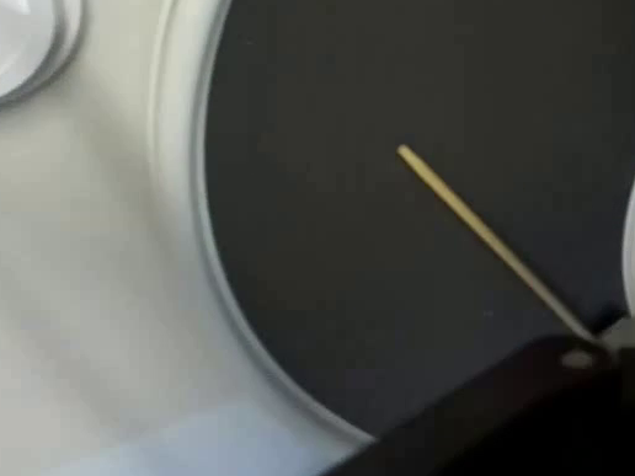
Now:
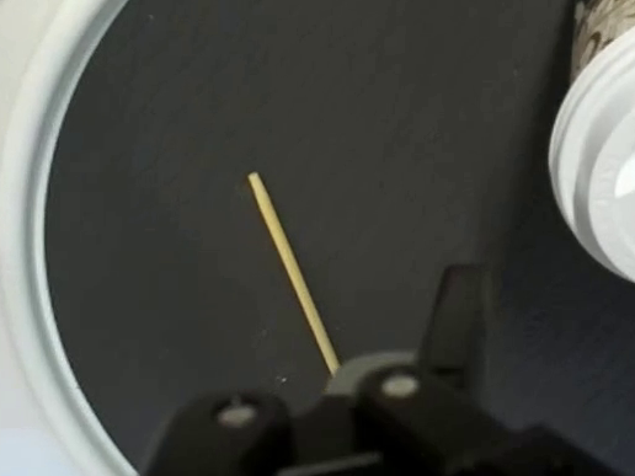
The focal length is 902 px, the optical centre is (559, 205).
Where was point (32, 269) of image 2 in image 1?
[221, 299]
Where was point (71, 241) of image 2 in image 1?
[247, 258]
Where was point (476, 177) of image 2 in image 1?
[615, 46]
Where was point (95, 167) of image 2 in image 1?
[247, 179]
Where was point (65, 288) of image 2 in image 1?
[254, 303]
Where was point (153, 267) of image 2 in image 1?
[330, 251]
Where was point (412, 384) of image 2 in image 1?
on the gripper
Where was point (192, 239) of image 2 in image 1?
[360, 210]
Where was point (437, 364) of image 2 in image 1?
on the gripper
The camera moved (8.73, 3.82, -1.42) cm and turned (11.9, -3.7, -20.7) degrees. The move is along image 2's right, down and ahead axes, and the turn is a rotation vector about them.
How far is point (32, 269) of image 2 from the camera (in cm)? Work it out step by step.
In image 1: (221, 299)
Lens distortion: small
Without the rotation = (221, 299) rotated by (-11.9, 3.7, 20.7) degrees = (231, 368)
Shift in x = 231 - 32 = 199 px
Pixels from centre = 231 - 559 = -328 px
Depth = (focal length * move right - pixels from centre * move ahead) / shift = (902 * 8.73 - (-328) * (-1.42)) / 199 = (7874.46 - 465.76) / 199 = 7408.7 / 199 = 37.2 cm
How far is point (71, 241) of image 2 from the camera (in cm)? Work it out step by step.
In image 1: (247, 258)
Lens distortion: small
Without the rotation = (247, 258) rotated by (-11.9, 3.7, 20.7) degrees = (272, 338)
Shift in x = 272 - 71 = 201 px
Pixels from centre = 272 - 559 = -287 px
Depth = (focal length * move right - pixels from centre * move ahead) / shift = (902 * 8.73 - (-287) * (-1.42)) / 201 = (7874.46 - 407.54) / 201 = 7466.92 / 201 = 37.1 cm
